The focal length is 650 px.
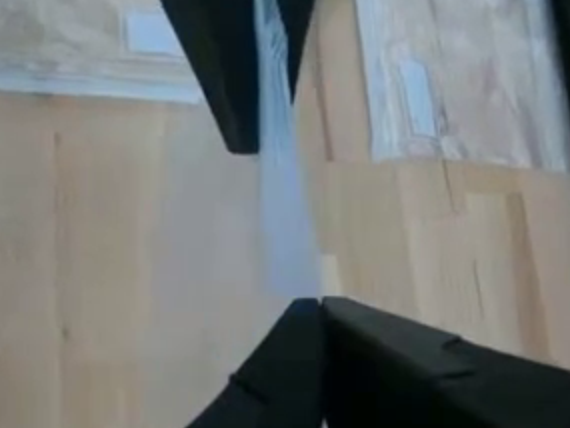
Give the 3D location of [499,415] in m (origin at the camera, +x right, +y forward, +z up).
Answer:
(0.018, 0.055, -0.017)

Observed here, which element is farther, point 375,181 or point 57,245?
point 375,181

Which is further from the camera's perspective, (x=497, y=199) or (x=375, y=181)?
(x=497, y=199)

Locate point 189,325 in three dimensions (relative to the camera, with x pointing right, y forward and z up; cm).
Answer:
(-4.1, 27.4, -4.7)

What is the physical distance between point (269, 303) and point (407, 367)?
0.737 feet

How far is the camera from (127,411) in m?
0.254

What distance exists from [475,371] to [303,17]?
0.079 metres

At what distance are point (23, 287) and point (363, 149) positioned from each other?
179 mm

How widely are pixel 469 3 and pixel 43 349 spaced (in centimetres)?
31.4

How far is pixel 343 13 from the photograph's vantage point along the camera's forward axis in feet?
1.155

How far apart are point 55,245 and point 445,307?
0.646 feet

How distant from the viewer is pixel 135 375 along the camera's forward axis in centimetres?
25.8

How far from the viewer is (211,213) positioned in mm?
289

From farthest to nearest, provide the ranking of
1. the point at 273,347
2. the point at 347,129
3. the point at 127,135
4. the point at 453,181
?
the point at 453,181 → the point at 347,129 → the point at 127,135 → the point at 273,347

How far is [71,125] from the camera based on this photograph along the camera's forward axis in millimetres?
269

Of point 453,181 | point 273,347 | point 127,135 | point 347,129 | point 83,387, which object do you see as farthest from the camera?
point 453,181

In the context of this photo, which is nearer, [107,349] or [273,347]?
[273,347]

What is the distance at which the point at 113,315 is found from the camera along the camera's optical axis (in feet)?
0.852

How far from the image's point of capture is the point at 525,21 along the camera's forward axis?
419mm

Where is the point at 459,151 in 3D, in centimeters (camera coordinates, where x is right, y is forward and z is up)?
(9.7, 36.8, 3.5)

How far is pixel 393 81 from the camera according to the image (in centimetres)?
35.7

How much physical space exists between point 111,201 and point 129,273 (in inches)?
1.23

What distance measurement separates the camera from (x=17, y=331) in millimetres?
242
